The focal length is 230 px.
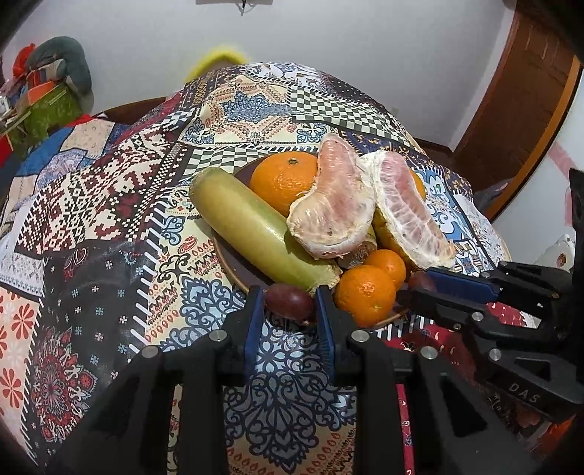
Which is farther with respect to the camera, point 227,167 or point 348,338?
point 227,167

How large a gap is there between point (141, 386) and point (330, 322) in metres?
0.074

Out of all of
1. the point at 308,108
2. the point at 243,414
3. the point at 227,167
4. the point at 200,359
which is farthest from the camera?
the point at 308,108

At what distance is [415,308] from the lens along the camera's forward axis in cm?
12.3

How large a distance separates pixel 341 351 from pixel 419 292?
0.075 m

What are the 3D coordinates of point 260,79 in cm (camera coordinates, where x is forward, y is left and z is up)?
(40.6, 6.8, 33.9)

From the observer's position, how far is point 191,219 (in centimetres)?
17.3

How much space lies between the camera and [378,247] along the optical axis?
167 mm

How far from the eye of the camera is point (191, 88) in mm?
430

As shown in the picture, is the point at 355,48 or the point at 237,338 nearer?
the point at 237,338

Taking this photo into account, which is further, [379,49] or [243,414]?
[379,49]

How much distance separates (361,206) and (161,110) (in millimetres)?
496

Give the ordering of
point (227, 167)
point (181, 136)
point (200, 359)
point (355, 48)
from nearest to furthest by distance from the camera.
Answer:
point (200, 359)
point (227, 167)
point (181, 136)
point (355, 48)

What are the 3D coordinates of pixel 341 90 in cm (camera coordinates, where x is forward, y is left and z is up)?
(48.5, -12.4, 37.0)

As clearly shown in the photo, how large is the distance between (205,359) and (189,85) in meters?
0.681

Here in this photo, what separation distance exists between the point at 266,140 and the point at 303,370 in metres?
0.294

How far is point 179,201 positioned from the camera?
0.585 feet

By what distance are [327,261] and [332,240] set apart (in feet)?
0.053

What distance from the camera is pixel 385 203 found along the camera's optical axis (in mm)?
155

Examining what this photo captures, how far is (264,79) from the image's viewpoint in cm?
41.0

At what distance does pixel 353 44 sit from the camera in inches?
39.41

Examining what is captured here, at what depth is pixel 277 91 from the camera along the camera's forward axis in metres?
0.408

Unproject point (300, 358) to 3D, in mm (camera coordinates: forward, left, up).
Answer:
(127, -5, -74)
